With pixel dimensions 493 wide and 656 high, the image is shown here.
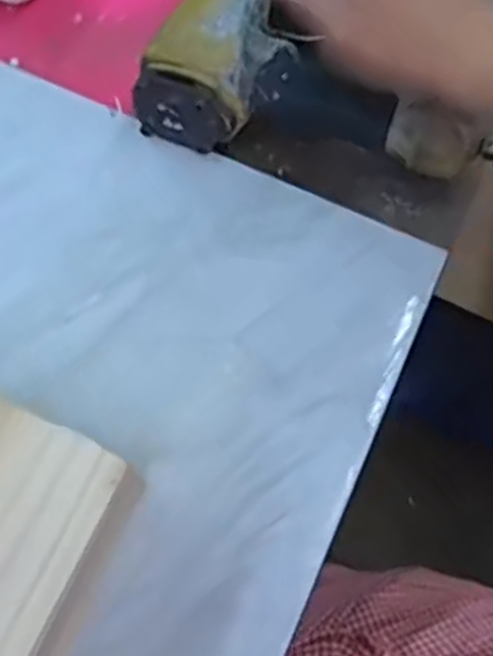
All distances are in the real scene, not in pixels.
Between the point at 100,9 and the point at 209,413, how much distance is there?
29.6 centimetres

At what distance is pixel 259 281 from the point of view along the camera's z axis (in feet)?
1.442

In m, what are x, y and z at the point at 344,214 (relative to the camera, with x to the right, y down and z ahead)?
(0.057, -0.067, 0.452)

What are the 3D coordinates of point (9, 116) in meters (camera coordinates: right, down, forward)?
(-0.143, -0.128, 0.465)

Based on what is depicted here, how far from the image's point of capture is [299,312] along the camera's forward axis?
1.425 ft

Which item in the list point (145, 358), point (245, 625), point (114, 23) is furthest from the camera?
point (114, 23)

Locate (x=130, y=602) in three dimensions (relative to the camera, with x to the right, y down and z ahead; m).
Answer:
(-0.055, 0.128, 0.383)

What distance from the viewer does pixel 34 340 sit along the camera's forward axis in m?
0.423

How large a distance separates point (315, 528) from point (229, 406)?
0.075 metres

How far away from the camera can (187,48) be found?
42.6cm

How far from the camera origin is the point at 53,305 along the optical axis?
43.0 centimetres

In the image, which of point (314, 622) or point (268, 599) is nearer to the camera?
point (268, 599)

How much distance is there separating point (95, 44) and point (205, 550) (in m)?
0.330

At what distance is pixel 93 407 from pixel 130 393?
0.065 ft

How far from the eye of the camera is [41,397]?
0.410 metres

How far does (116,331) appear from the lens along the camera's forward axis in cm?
42.6

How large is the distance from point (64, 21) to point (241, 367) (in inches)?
10.94

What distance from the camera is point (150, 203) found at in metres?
0.450

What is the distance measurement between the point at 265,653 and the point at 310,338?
0.512ft

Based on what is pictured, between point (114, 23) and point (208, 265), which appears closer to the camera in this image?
point (208, 265)

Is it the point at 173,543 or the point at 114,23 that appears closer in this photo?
the point at 173,543

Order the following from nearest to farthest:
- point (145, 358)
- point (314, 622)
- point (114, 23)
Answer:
point (145, 358)
point (314, 622)
point (114, 23)

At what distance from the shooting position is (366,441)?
0.415 m
